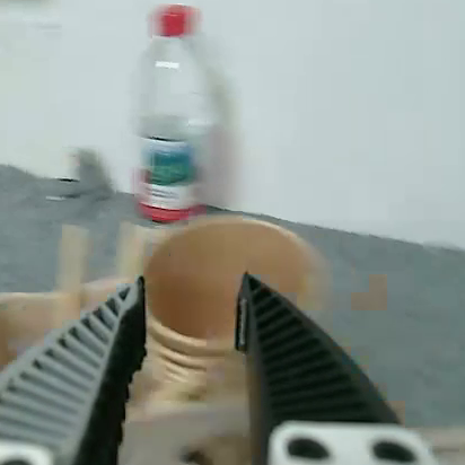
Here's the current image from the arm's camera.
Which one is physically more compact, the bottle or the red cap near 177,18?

the red cap

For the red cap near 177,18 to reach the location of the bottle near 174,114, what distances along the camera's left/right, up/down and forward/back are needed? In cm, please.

0.3 centimeters left; 6.8 centimeters down; 3.4 centimeters forward

